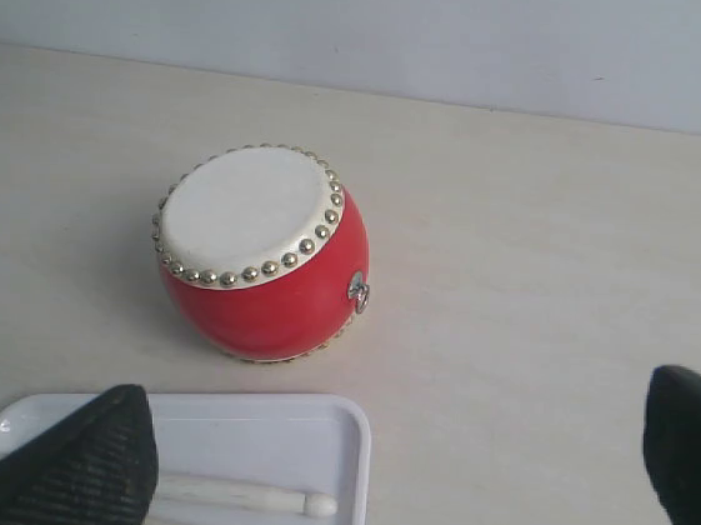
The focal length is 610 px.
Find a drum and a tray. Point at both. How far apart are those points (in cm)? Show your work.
Drum: pixel (260, 241), depth ≈ 36.7 cm
Tray: pixel (296, 441), depth ≈ 39.4 cm
Difference across the image ≈ 12.9 cm
Depth difference = 39.4 - 36.7 = 2.7 cm
Straight-line distance = √(difference across the image² + depth difference²) = √(12.9² + 2.7²) = 13.2 cm
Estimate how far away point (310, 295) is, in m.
0.38
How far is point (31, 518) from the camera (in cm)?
8.3
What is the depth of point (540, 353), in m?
0.42
